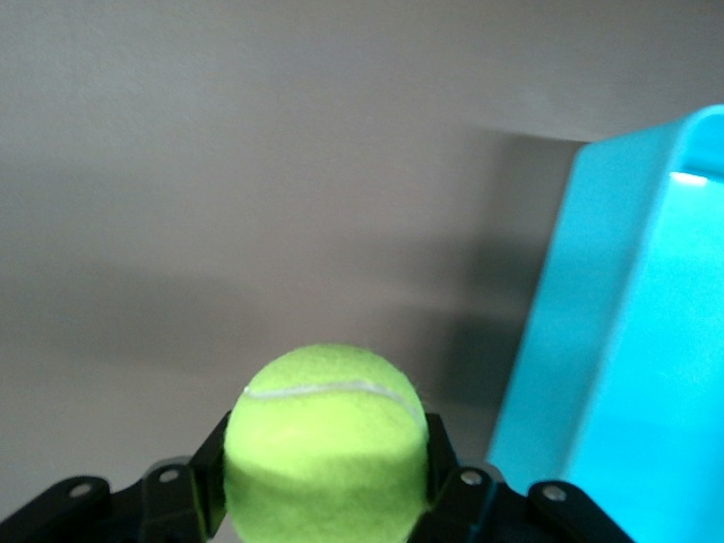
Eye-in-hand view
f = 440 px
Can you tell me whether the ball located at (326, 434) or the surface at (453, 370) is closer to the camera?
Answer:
The ball located at (326, 434) is in front.
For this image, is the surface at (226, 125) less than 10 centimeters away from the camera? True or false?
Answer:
false
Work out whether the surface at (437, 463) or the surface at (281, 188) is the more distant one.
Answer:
The surface at (281, 188) is further away.
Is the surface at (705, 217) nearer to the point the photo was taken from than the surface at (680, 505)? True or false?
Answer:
true
